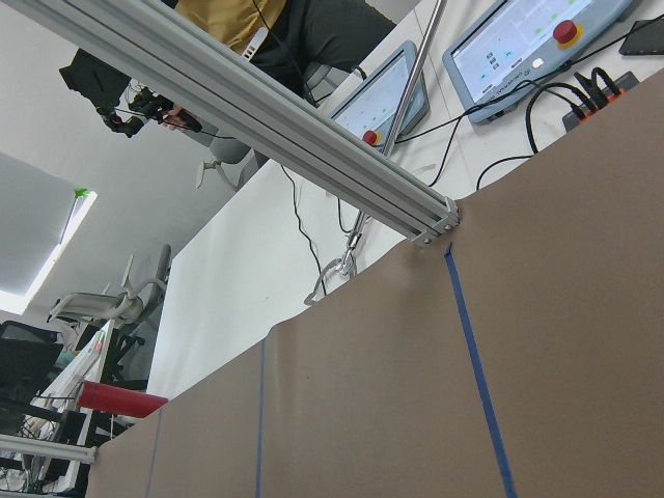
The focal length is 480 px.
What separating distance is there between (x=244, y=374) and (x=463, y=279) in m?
0.469

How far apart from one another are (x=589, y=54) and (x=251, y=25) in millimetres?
1058

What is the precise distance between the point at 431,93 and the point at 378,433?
2.096 feet

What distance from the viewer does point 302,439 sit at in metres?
0.660

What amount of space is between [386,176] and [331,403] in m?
0.318

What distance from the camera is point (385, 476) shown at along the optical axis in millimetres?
530

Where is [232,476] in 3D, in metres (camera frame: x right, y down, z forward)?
(-0.159, 0.363, 0.758)

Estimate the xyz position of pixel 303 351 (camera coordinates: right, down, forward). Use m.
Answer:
(-0.046, 0.159, 0.735)

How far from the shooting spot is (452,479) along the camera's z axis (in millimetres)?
466

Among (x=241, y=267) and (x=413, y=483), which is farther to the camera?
(x=241, y=267)

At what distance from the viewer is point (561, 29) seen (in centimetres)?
65.0

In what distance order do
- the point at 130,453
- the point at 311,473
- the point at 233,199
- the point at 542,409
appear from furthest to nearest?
the point at 233,199
the point at 130,453
the point at 311,473
the point at 542,409

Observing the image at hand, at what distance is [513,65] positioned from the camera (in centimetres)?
73.0

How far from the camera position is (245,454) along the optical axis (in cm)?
75.3

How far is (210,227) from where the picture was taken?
159.4cm

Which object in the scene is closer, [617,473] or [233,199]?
[617,473]

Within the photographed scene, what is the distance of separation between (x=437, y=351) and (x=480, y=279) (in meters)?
0.094

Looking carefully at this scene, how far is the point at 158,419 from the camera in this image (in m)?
1.062

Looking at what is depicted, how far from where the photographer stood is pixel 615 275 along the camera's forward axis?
0.420 meters

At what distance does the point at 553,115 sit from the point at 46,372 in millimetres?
2077

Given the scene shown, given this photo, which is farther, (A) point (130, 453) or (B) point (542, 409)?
(A) point (130, 453)

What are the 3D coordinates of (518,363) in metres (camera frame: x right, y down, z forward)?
(0.177, 0.111, 0.459)

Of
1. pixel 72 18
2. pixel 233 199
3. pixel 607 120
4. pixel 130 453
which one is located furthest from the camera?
pixel 233 199
